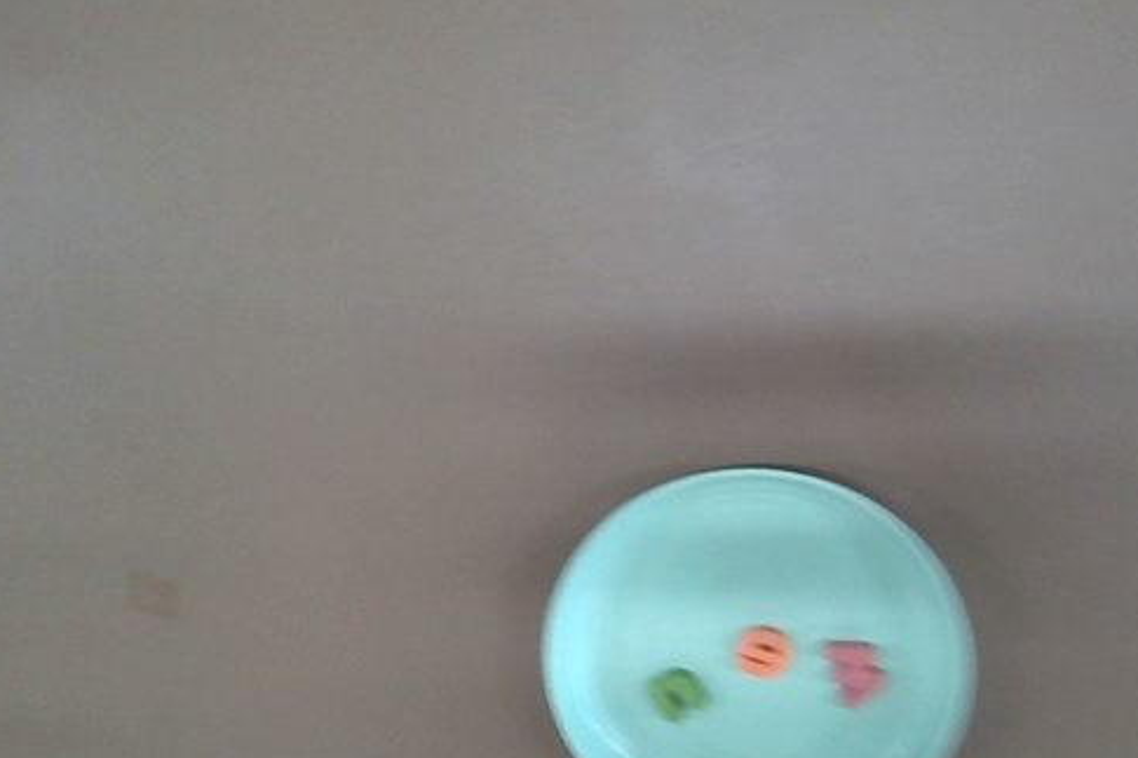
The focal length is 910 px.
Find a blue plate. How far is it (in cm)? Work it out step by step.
Location: (761, 672)
Edge pixels: (545, 661), (972, 661)
Size in pixels = 972 - 545 = 427 px
Actual size ≈ 20.0 cm
Distance from the camera = focal length * actual size / size in pixels = 910 * 20.0 / 427 = 42.6 cm
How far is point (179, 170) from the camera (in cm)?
42.3
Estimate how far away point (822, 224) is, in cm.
39.7
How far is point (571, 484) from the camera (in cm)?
44.0
